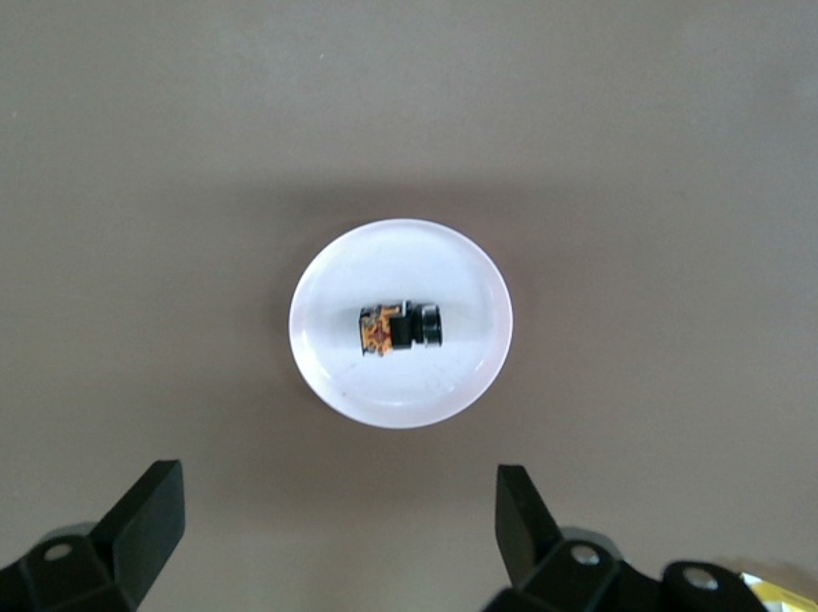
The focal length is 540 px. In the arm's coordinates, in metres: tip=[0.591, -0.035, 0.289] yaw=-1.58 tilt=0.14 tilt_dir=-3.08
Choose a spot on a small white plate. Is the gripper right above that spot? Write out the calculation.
Small white plate: at (393, 259)
Going straight down, the gripper lands at: (359, 266)
Gap right in the image ≈ 0.028 m
Gap up in the image ≈ 0.005 m
Image right, in the arm's axes = (cos(yaw), sin(yaw)) = (cos(-1.58), sin(-1.58)) = (-0.009, -1.000)
Image up, in the arm's axes = (-sin(yaw), cos(yaw)) = (1.000, -0.009)
Move = gap right · image right + gap up · image up = 0.028 · (-0.009, -1.000) + 0.005 · (1.000, -0.009) = (0.005, -0.028) m
New position = tip + move = (0.591, -0.035) + (0.005, -0.028) = (0.596, -0.063) m
Length of the move = √(0.005² + (-0.028)²) = 0.028 m
Lined up (within 0.02 m)? 0.028 ≥ 0.02, so no
